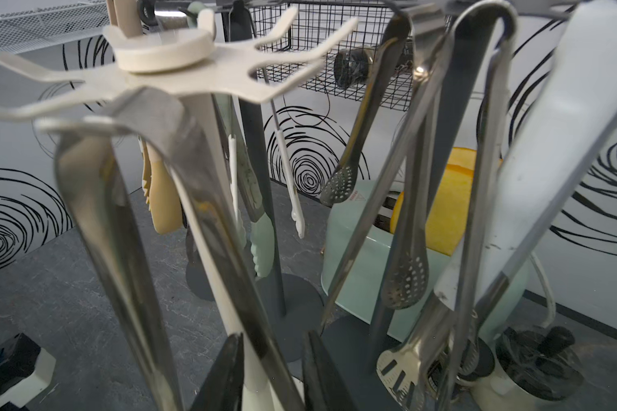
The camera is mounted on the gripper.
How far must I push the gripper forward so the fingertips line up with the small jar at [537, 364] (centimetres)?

10.7 centimetres.

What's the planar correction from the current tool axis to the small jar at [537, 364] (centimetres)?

Right by 25.8 centimetres, down by 17.4 centimetres.

